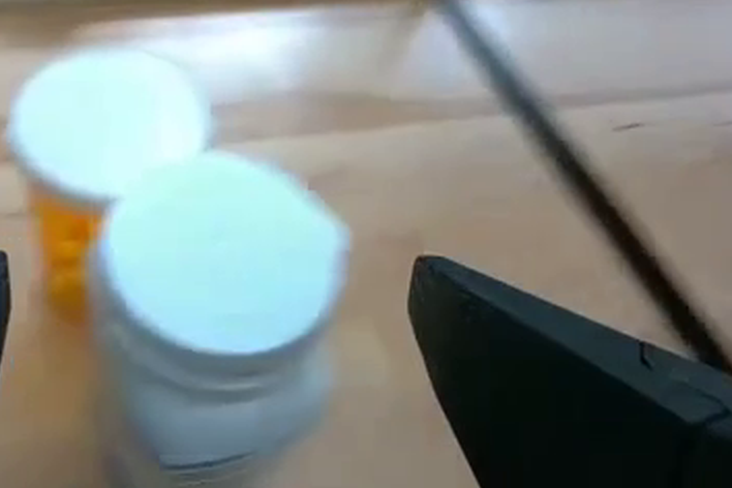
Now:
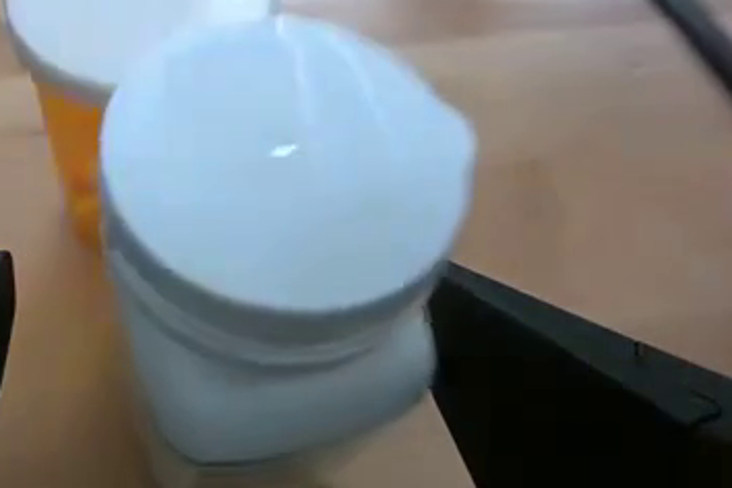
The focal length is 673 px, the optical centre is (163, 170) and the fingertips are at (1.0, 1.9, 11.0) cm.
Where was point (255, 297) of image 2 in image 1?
[208, 349]
